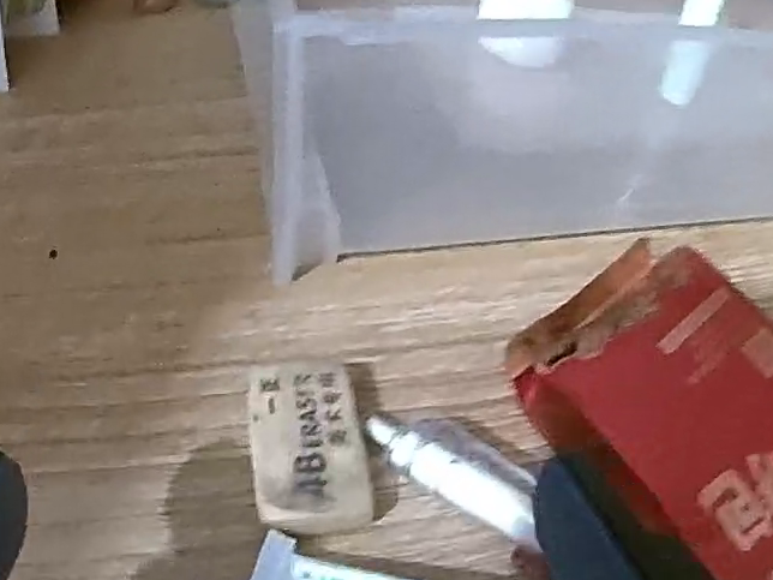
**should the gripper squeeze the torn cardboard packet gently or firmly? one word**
Gently

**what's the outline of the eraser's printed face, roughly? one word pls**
Rectangular

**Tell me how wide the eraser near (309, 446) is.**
approximately 24mm

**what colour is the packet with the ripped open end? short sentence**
The packet is mostly red.

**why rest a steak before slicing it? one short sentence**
Resting lets the meat hold on to more of its juices when it's cut.

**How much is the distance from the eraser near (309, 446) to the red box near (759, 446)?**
approximately 99mm

